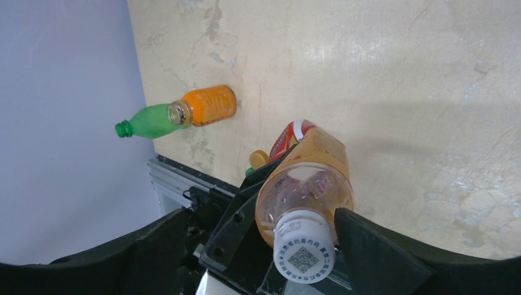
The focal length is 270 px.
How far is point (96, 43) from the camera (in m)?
0.599
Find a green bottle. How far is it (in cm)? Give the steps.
Pixel: (148, 125)
Edge pixels: (145, 107), (156, 138)
Apparent span = sqrt((156 - 145)^2 + (138 - 107)^2) = 33 px
Real span: about 5.8 cm
Distance = focal length * real span / apparent span = 270 * 5.8 / 33 = 47.5 cm
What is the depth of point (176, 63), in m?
0.565
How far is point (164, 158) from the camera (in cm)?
74.2
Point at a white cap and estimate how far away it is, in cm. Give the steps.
Pixel: (305, 246)
Edge pixels: (274, 246), (333, 246)
Apparent span = 333 - 274 = 59 px
Real span: about 2.8 cm
Distance = focal length * real span / apparent span = 270 * 2.8 / 59 = 12.8 cm
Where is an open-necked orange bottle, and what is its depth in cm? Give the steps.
Pixel: (207, 106)
Edge pixels: (168, 115), (235, 98)
Apparent span = sqrt((235 - 168)^2 + (115 - 98)^2) = 69 px
Real span: about 11.9 cm
Distance = focal length * real span / apparent span = 270 * 11.9 / 69 = 46.6 cm
